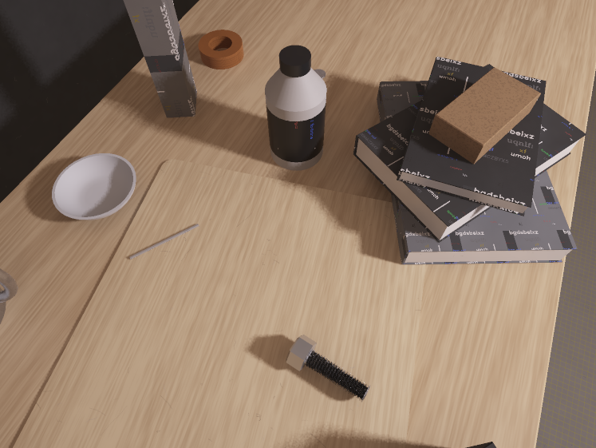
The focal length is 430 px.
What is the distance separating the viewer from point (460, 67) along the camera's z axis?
474 millimetres

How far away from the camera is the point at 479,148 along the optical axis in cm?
38.6

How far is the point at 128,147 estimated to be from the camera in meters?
0.52

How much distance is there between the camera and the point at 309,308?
16.12 inches

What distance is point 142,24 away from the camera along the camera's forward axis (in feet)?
1.42

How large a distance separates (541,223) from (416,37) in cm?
34.0

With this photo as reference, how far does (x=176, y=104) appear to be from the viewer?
525 mm

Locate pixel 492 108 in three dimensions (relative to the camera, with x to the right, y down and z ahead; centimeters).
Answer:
(18.3, -10.8, 40.5)

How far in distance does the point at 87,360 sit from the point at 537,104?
50.2 centimetres

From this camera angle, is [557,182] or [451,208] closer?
[451,208]

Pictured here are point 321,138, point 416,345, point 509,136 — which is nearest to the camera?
point 416,345

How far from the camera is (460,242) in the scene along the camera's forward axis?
0.41 metres

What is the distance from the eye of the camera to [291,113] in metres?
0.42

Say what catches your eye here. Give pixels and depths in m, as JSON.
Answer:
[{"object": "box", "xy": [483, 114], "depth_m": 0.400}, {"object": "bottle", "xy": [296, 110], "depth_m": 0.420}, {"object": "book", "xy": [495, 168], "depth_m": 0.401}]

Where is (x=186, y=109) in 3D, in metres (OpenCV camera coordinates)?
(-0.138, -0.142, 0.533)

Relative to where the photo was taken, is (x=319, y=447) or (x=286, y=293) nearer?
(x=319, y=447)

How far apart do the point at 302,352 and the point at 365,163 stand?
0.689 ft

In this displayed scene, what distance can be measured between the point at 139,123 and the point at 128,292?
9.03 inches
